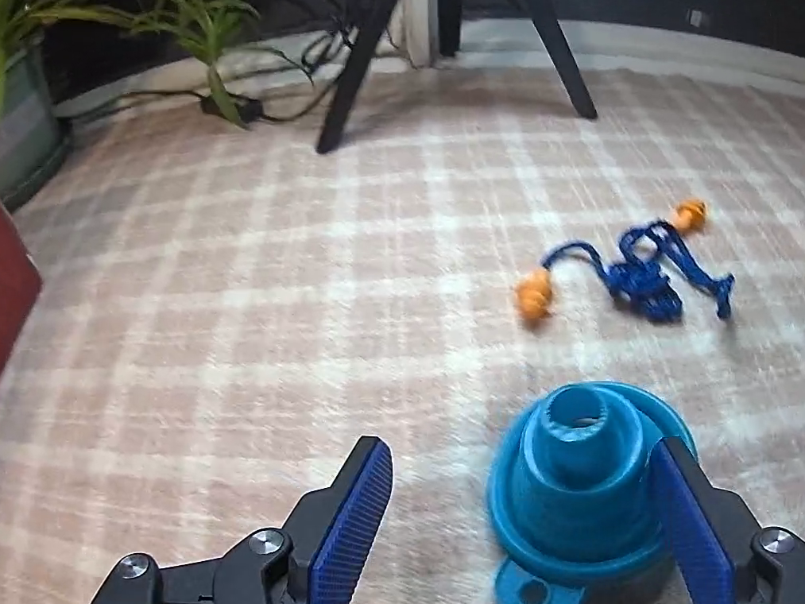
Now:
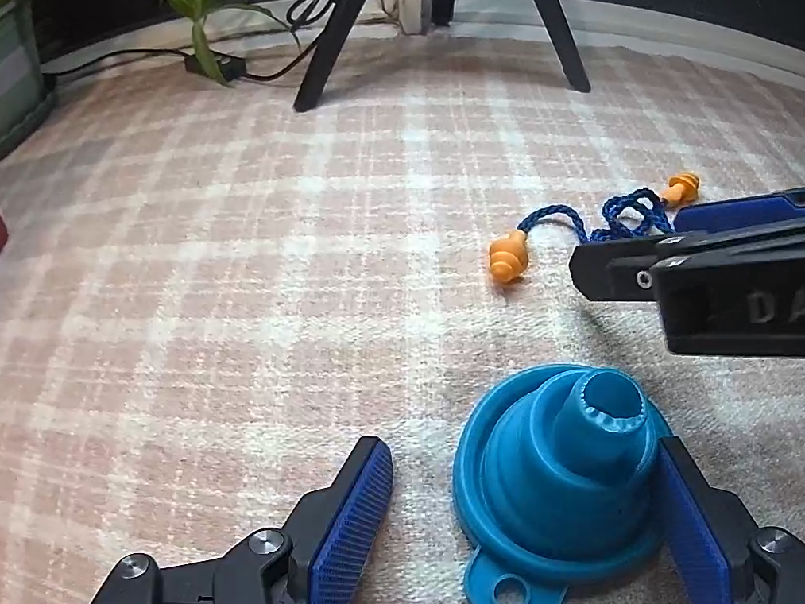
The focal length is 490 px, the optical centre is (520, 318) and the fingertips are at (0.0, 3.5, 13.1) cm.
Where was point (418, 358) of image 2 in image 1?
[460, 391]
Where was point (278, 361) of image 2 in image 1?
[332, 401]
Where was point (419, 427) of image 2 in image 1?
[467, 453]
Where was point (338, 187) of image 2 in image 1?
[369, 232]
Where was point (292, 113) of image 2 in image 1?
[315, 156]
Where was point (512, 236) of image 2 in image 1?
[535, 273]
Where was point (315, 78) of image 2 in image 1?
[336, 122]
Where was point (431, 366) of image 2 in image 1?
[473, 399]
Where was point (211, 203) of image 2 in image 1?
[248, 250]
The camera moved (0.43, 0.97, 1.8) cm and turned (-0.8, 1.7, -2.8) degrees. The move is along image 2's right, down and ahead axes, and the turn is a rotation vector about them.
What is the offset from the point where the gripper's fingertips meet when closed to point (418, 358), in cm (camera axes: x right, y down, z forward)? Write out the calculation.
Same point in image 1: (460, 391)
Lens distortion: small
Corrected for the turn = (460, 391) rotated by (0.8, -1.7, 2.8) degrees = (442, 381)
Disparity in x = 442 - 418 = 24 px
Pixels from centre = 442 - 520 = -78 px
Depth = (focal length · move right - pixels from centre · move ahead) / disparity = (490 · 0.43 - (-78) · 1.8) / 24 = (210.7 - (-140.4)) / 24 = 351.1 / 24 = 14.6 cm
Right of the camera = (x - centre x) · depth / focal length = (418 - 520) · 14.6 / 490 = -3.0 cm
Down from the camera = (y - centre y) · depth / focal length = (358 - 318) · 14.6 / 490 = 1.2 cm
From the fingertips = (right, down, depth) - fingertips = (-3.0, 1.2, 14.6) - (0.0, 3.5, 13.1) = (-3.0, -2.3, 1.5) cm
If I closed now, would that point be between the fingertips? no
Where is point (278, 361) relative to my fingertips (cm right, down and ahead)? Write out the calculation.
Same point in image 1: (332, 401)
Lens distortion: too large to triangulate
Estimated depth ≈ 13.9 cm
Right of the camera ≈ -7.5 cm
Down from the camera ≈ 1.3 cm
From the fingertips = (right, down, depth) - fingertips = (-7.5, 1.3, 13.9) - (0.0, 3.5, 13.1) = (-7.5, -2.2, 0.8) cm
If I closed now, would that point be between the fingertips? no
